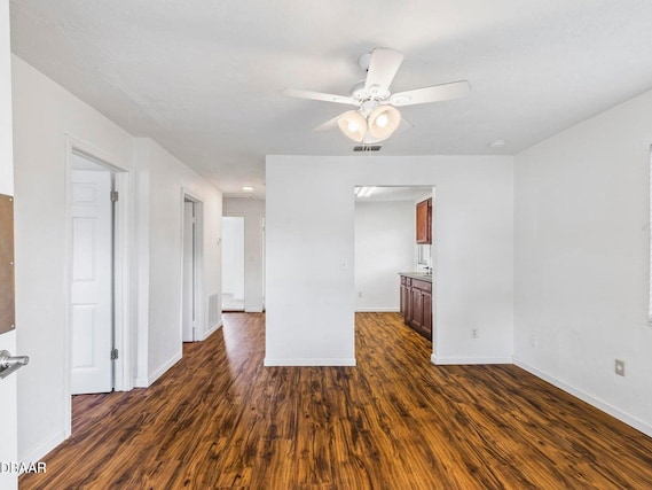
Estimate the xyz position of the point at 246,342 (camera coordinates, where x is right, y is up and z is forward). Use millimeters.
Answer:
(-1128, -1388, 4541)

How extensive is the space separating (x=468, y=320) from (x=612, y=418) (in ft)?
4.64

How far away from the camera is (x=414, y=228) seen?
6.81 meters

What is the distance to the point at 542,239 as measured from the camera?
327 cm

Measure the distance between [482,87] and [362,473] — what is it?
2.55m

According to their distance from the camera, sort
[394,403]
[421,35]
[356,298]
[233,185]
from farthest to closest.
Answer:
[356,298], [233,185], [394,403], [421,35]

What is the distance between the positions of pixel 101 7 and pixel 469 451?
3155mm

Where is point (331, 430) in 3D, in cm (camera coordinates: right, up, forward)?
(4, -134, 231)

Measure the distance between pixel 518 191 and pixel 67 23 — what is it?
4.05m

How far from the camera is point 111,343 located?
9.36ft

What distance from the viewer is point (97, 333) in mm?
2817

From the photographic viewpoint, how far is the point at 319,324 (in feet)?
11.9

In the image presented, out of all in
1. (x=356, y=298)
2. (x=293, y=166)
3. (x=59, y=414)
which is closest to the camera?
(x=59, y=414)

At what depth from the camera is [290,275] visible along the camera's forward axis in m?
3.61

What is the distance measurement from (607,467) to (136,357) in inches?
144

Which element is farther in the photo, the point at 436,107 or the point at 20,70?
the point at 436,107

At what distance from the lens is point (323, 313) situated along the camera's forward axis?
143 inches

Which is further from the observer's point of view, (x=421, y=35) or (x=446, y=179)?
(x=446, y=179)

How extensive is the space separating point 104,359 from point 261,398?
1456 mm

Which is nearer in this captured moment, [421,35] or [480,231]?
[421,35]

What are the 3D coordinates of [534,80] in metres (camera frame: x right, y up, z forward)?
(1.34, 1.06, 2.08)

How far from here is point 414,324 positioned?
17.2ft

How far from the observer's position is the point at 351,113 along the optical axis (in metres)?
1.76
